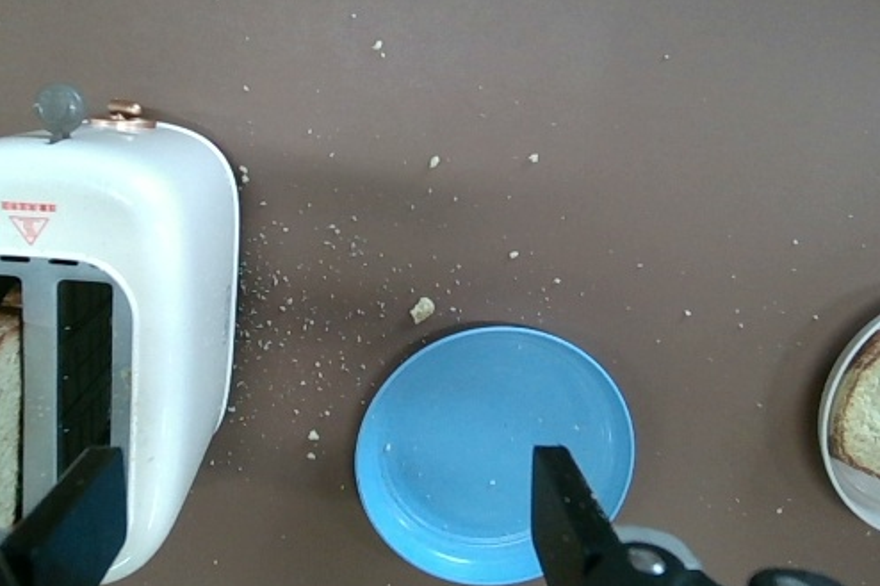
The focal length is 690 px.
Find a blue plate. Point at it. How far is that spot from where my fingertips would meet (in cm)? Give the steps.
Where the fingertips would meet: at (331, 461), depth ~ 16.4 cm
Blue plate: at (453, 424), depth ~ 49.9 cm
Ahead = object depth - fingertip depth = 49.9 - 16.4 = 33.5 cm
Right of the fingertips ~ 6.7 cm
Down from the fingertips ~ 10.0 cm
Distance = sqrt(ahead**2 + right**2 + down**2) = sqrt(33.5**2 + 6.7**2 + 10.0**2) = 35.6 cm
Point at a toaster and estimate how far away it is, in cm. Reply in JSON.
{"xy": [105, 214], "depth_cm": 30.7}
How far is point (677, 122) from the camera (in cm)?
47.5
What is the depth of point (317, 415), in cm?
50.0
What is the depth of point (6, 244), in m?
0.307
